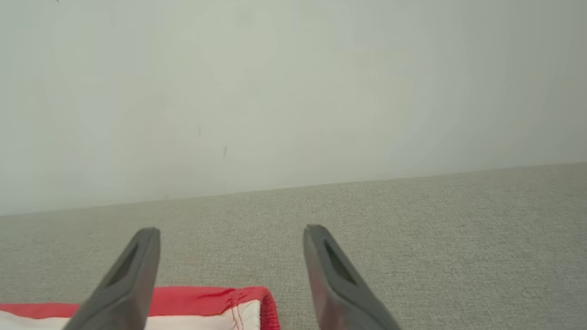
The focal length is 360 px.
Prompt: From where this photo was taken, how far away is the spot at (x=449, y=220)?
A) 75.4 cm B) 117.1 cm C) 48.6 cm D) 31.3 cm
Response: D) 31.3 cm

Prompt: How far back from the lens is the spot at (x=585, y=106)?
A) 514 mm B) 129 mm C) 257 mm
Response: A) 514 mm

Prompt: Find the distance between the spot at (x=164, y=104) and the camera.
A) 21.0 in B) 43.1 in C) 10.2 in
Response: A) 21.0 in

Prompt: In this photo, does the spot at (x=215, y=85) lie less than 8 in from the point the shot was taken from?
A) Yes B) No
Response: B) No

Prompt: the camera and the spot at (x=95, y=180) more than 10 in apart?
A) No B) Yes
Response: B) Yes

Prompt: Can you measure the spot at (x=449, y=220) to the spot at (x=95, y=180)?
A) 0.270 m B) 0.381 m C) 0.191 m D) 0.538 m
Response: D) 0.538 m

